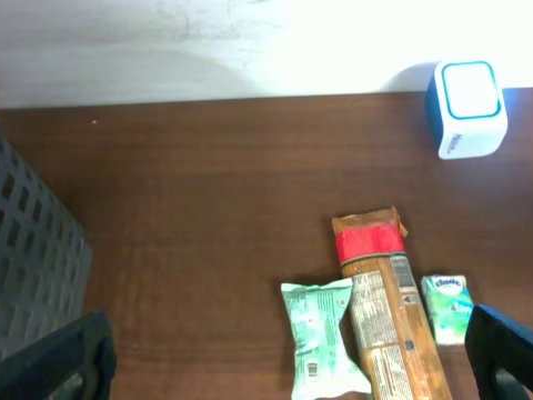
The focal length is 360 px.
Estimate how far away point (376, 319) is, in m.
0.406
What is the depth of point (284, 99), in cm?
62.2
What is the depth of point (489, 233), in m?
0.484
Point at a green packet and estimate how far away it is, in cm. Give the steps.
Pixel: (444, 289)
Edge pixels: (442, 276), (459, 344)
Size in pixels = sqrt((459 - 442)^2 + (344 - 276)^2) = 70 px
Real size ≈ 7.6 cm
Depth = focal length * real size / size in pixels = 360 * 7.6 / 70 = 39.1 cm
